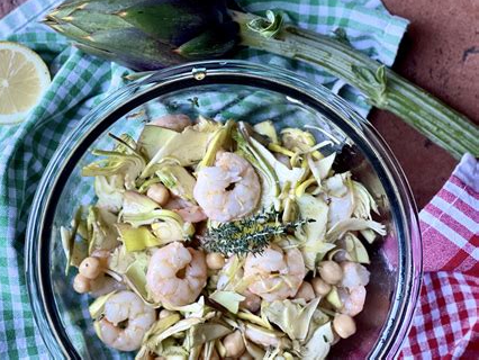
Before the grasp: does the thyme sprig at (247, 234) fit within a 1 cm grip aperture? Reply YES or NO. NO
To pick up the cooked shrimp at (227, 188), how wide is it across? 3.9 cm
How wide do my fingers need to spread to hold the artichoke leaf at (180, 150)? 1.9 cm
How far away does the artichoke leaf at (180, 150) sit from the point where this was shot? 69.5 cm
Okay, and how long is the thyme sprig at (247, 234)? 6.2 cm
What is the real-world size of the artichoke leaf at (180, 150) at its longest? 4.9 cm
